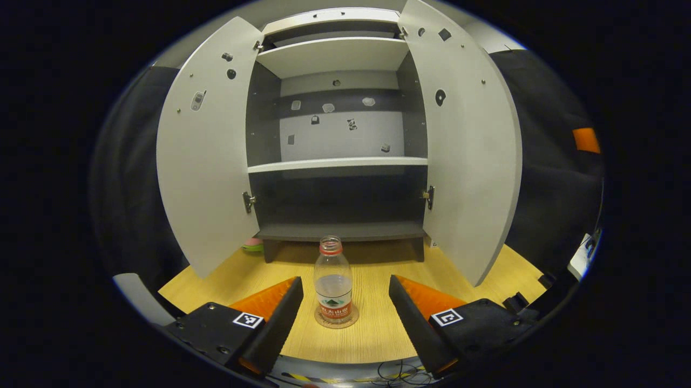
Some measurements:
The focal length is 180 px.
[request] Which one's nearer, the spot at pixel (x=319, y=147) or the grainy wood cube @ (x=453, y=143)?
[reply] can't see any grainy wood cube
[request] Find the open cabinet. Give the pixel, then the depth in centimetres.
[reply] (x=337, y=161), 38.4 cm
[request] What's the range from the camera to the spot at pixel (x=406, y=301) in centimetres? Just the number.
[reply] 9.7
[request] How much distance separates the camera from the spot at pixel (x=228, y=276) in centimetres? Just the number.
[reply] 36.5
